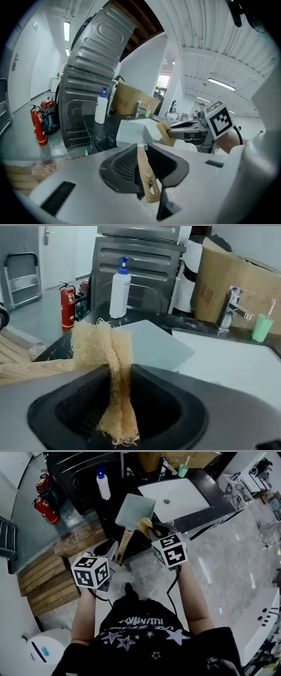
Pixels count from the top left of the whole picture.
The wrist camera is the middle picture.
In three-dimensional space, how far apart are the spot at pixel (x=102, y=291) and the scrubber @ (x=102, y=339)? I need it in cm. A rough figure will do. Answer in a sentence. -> The estimated distance from the scrubber @ (x=102, y=339) to the spot at pixel (x=102, y=291) is 77 centimetres.
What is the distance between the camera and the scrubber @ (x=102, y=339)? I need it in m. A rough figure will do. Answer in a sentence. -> The range from the camera to the scrubber @ (x=102, y=339) is 0.12 metres.
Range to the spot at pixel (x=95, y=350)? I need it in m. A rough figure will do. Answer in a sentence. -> The spot at pixel (x=95, y=350) appears at a camera distance of 0.12 metres.
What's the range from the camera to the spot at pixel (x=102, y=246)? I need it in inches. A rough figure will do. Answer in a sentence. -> From where the picture was taken, the spot at pixel (x=102, y=246) is about 25 inches away.
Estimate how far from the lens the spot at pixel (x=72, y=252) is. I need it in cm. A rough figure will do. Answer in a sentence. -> The camera is separated from the spot at pixel (x=72, y=252) by 222 centimetres.
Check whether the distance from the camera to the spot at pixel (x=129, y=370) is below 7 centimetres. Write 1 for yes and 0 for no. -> 0
